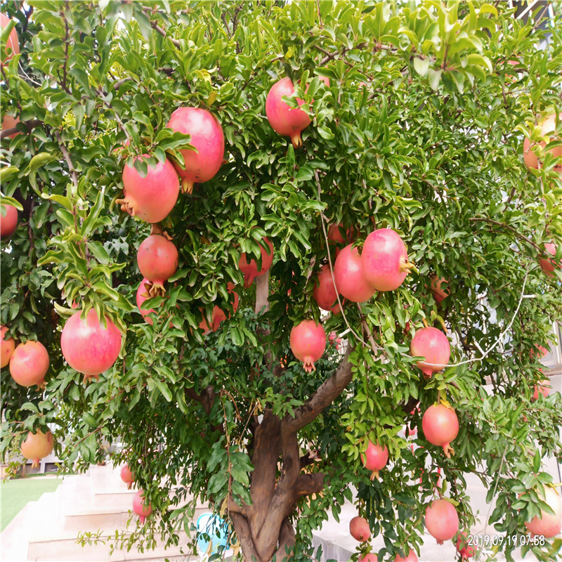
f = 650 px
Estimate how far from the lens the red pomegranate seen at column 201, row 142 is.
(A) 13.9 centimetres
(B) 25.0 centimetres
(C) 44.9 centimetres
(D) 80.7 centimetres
(D)
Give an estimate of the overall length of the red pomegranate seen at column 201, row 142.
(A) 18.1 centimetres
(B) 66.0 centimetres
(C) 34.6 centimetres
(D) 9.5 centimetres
(D)
